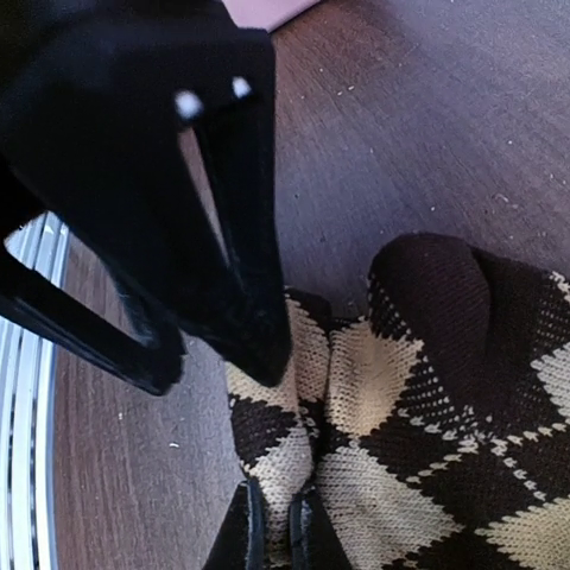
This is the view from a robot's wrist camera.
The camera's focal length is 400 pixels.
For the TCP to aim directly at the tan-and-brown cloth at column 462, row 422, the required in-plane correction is 1.5 inches right and 1.2 inches up.
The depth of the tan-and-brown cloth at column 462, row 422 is 3.0 inches.
